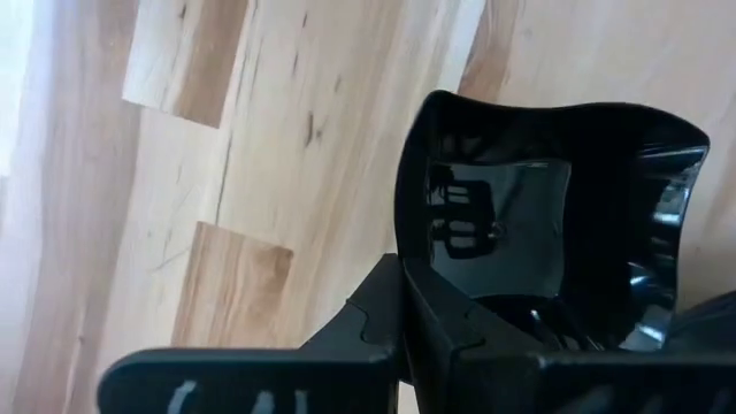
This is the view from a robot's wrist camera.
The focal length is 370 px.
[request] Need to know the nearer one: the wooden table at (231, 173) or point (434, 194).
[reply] point (434, 194)
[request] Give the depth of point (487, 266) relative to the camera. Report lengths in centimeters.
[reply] 14.2
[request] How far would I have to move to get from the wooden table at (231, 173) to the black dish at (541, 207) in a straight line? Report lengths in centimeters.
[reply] 12.6
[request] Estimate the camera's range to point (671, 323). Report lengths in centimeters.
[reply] 13.1
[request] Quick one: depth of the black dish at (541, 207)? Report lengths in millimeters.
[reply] 144
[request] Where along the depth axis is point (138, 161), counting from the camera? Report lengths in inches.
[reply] 6.3
